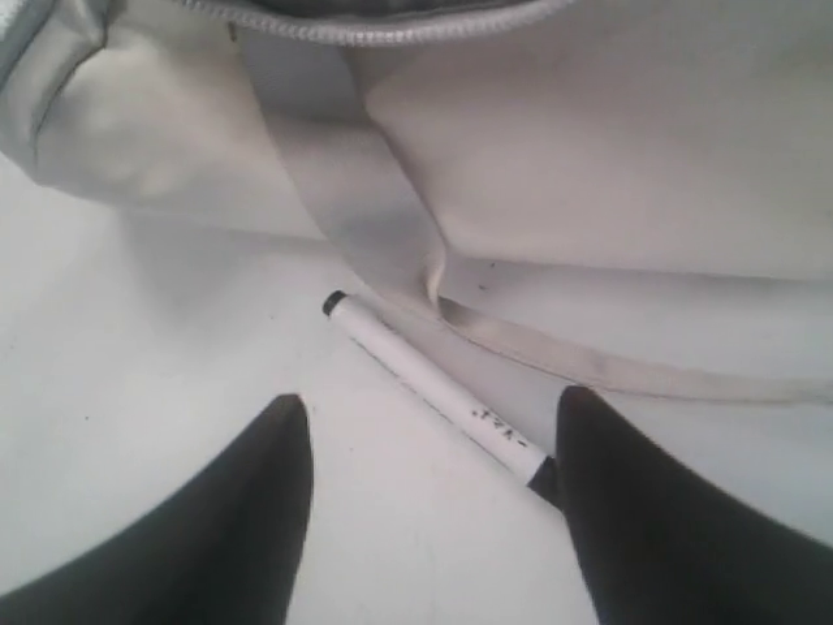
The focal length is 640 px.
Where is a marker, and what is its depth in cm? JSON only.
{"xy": [496, 436], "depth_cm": 24.2}
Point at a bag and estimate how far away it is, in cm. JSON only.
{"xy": [643, 136], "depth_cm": 22.3}
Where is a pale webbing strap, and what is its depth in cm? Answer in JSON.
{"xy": [357, 192], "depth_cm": 23.7}
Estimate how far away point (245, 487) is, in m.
0.09
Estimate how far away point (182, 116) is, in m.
0.24
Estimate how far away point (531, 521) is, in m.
0.24
